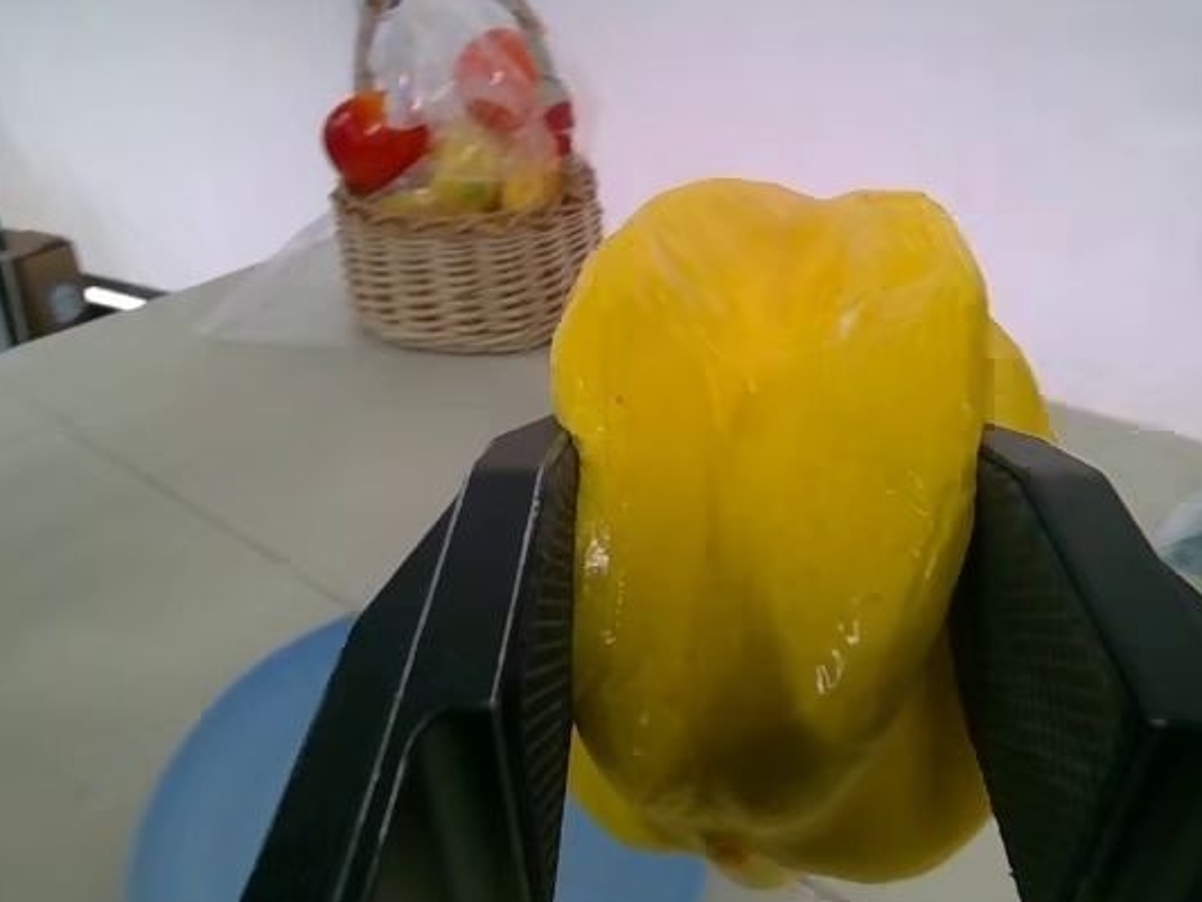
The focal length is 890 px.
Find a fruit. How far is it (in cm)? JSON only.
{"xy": [781, 517], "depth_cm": 7.5}
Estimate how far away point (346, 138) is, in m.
0.625
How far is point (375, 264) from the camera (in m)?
0.618
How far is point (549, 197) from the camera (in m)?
0.661
